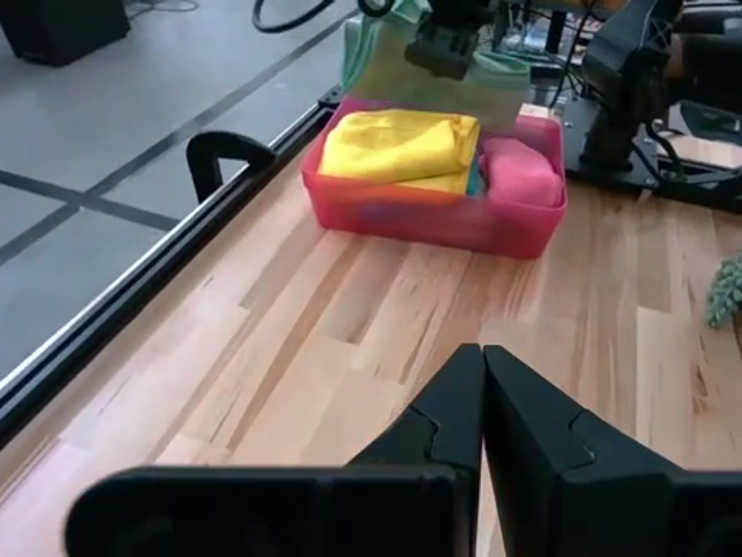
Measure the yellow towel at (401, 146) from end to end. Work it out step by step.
Actual span ≈ 14.4 cm
Edges: (328, 136), (473, 156)
Apparent span = √((473 − 328)² + (156 − 136)²) = 146 px
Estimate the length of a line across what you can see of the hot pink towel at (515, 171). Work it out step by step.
Actual span ≈ 7.4 cm
Edges: (481, 168), (558, 175)
Apparent span = √((558 − 481)² + (175 − 168)²) = 77 px
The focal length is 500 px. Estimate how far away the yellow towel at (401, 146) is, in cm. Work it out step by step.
Depth = focal length × actual span / apparent span = 500 × 14.4 / 146 = 49.3 cm
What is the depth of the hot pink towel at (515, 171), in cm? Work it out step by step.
Depth = focal length × actual span / apparent span = 500 × 7.4 / 77 = 48.1 cm
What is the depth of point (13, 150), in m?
2.055
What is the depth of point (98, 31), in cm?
279.0
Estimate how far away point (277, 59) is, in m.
2.944
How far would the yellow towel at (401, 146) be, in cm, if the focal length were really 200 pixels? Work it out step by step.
Depth = focal length × actual span / apparent span = 200 × 14.4 / 146 = 19.7 cm
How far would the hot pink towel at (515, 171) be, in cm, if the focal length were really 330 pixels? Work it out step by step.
Depth = focal length × actual span / apparent span = 330 × 7.4 / 77 = 31.7 cm
